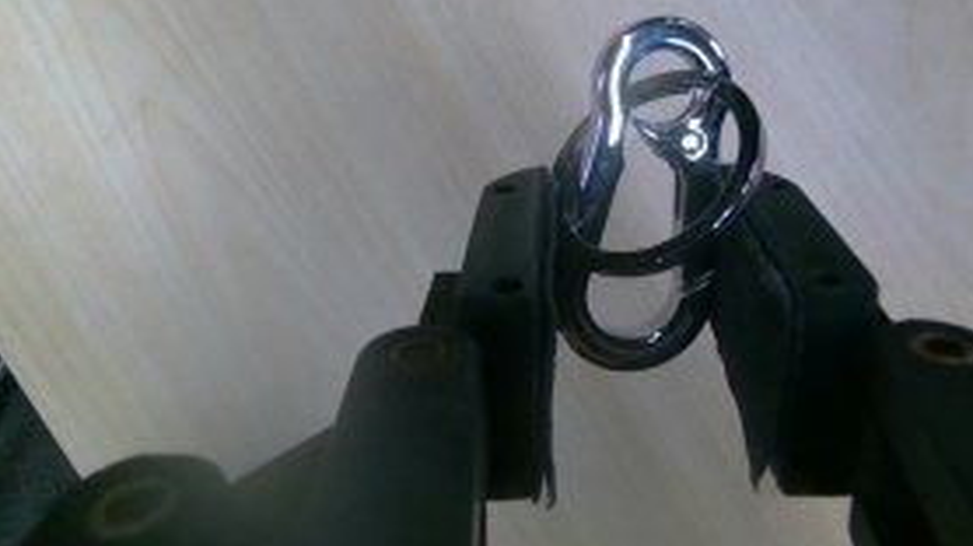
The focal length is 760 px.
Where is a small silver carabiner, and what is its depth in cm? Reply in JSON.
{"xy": [712, 190], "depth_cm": 10.6}
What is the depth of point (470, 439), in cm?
6.1
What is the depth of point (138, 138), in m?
0.190
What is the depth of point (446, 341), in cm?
7.5
